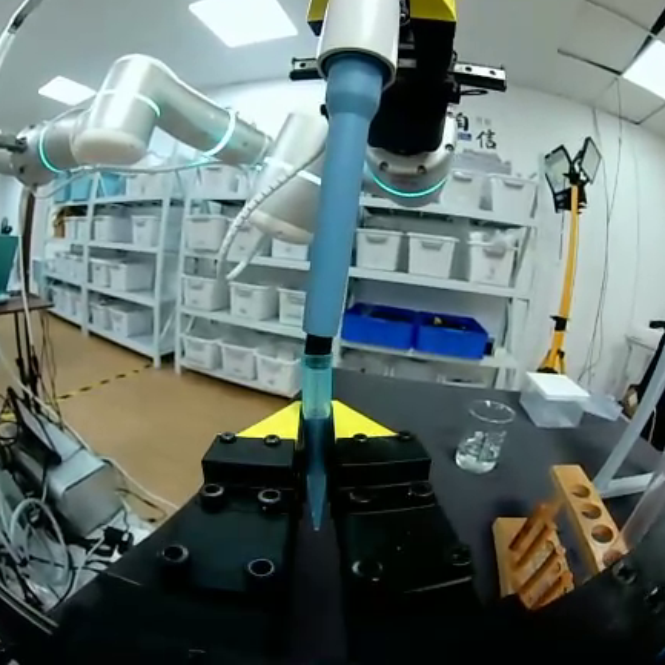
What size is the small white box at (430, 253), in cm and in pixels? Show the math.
Real size ≈ 22.6 cm
Endpoints: (428, 275), (433, 235)
Size in the image = sqrt((433 - 428)^2 + (275 - 235)^2) = 40 px
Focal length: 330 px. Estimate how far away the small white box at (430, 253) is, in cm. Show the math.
Depth = focal length * real size / size in the image = 330 * 22.6 / 40 = 186.5 cm
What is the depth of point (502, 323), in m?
2.101
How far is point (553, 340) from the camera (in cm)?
144.1
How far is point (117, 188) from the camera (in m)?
2.773
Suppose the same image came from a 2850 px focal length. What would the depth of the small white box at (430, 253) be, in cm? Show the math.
Depth = focal length * real size / size in the image = 2850 * 22.6 / 40 = 1610.3 cm
